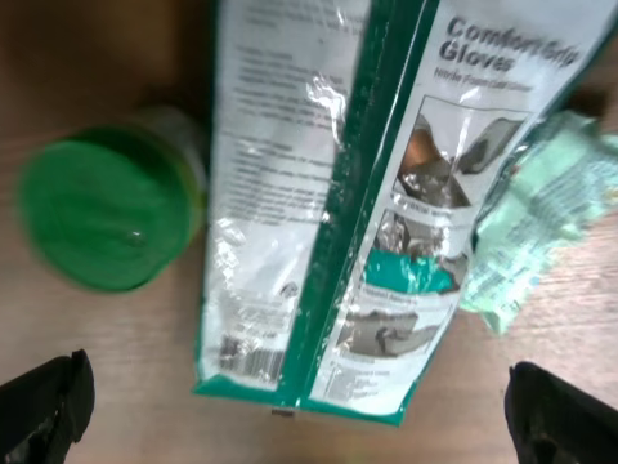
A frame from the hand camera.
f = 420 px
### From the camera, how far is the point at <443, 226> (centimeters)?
17.9 cm

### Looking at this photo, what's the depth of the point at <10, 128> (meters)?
0.243 m

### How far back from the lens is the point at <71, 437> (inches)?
3.4 in

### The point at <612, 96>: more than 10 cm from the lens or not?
yes

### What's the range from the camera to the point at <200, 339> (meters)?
0.241 m

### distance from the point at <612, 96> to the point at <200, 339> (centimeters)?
24.5 cm

